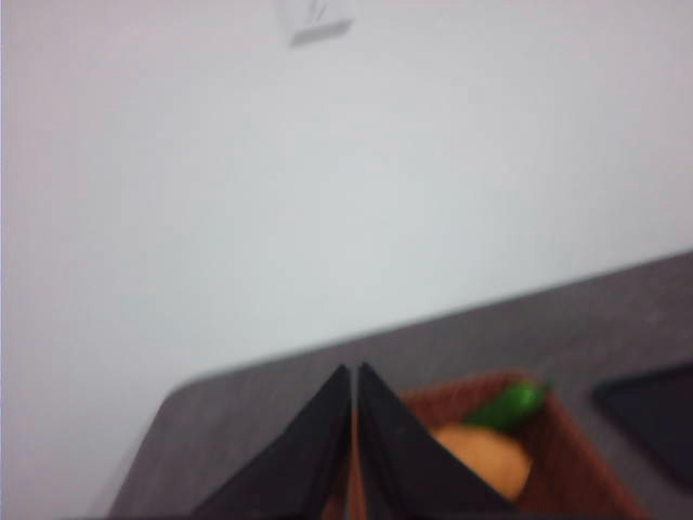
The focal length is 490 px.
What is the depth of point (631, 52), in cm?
73.9
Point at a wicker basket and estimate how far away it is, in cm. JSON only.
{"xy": [571, 481], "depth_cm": 38.8}
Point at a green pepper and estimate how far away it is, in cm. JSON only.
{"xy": [521, 400], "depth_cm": 44.6}
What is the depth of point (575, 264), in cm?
82.2
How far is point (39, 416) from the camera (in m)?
0.758
